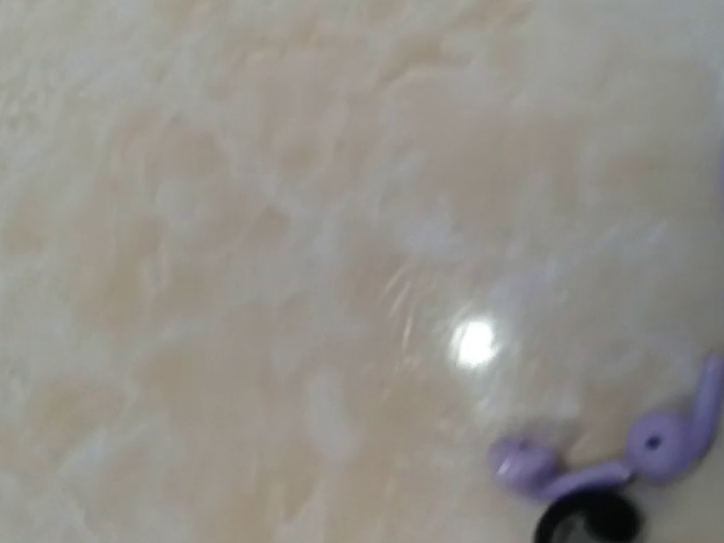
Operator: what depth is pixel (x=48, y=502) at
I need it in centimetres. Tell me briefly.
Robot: Roughly 22.8 cm from the viewpoint.
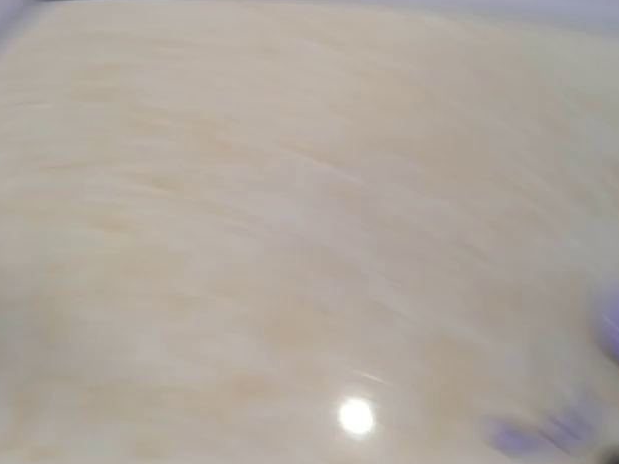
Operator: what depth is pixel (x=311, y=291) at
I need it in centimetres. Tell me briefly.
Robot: Roughly 33.1 cm from the viewpoint.
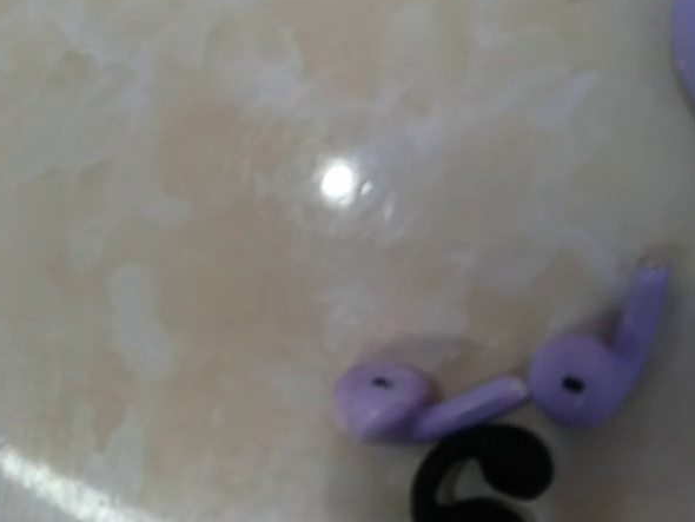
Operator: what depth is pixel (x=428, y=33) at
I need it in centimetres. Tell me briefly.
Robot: Roughly 11.2 cm from the viewpoint.
